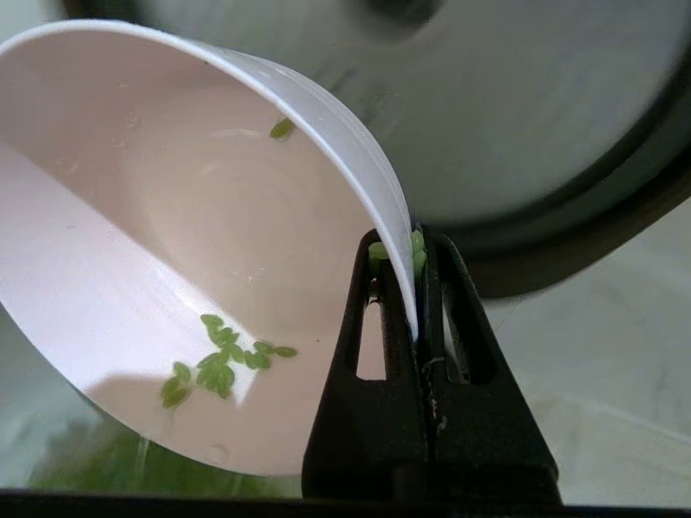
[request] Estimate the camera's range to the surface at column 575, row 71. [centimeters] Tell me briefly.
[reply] From the viewpoint of this photo, the surface at column 575, row 71 is 16.8 cm away.
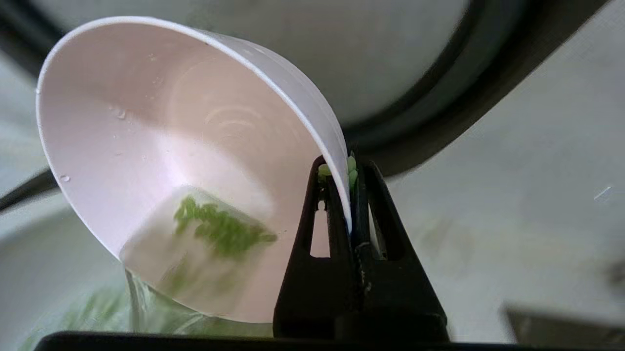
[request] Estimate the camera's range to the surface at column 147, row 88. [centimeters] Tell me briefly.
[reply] From the viewpoint of this photo, the surface at column 147, row 88 is 15.3 cm away.
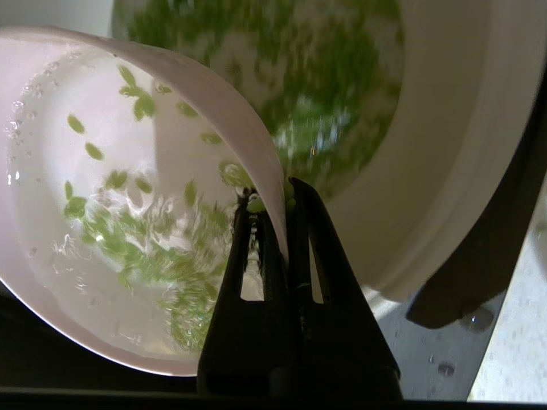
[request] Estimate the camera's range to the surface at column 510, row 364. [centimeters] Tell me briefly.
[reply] From the viewpoint of this photo, the surface at column 510, row 364 is 30.8 cm away.
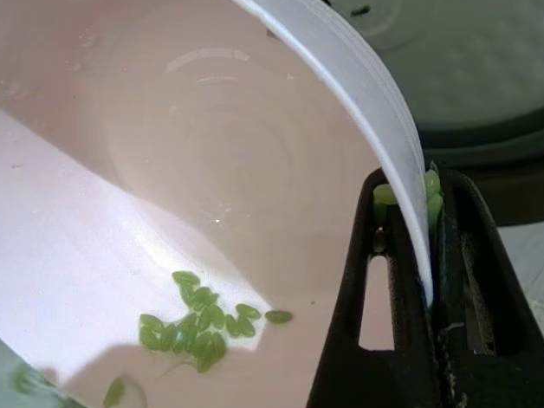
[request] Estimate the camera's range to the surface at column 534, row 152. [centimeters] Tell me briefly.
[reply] From the viewpoint of this photo, the surface at column 534, row 152 is 20.8 cm away.
